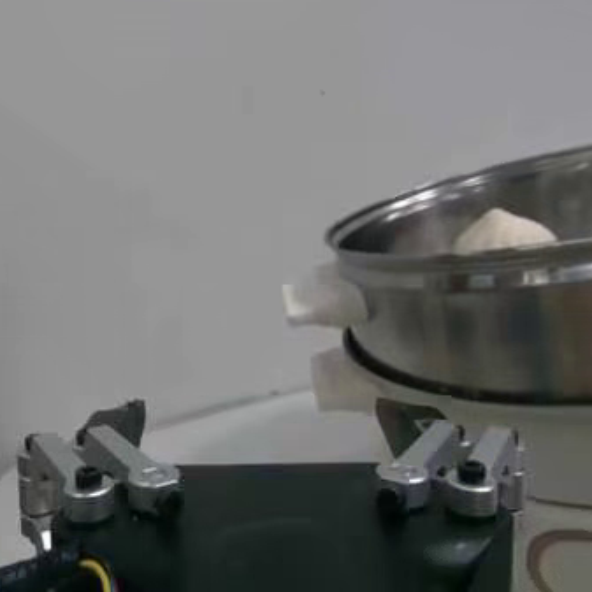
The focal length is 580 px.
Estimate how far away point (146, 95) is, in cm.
61.9
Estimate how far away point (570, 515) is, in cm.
27.1
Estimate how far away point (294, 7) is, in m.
0.606
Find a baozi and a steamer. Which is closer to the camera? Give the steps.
Baozi: pixel (506, 229), depth ≈ 39.9 cm
Steamer: pixel (578, 322), depth ≈ 23.8 cm
Depths: 23.8 < 39.9
Closer: steamer
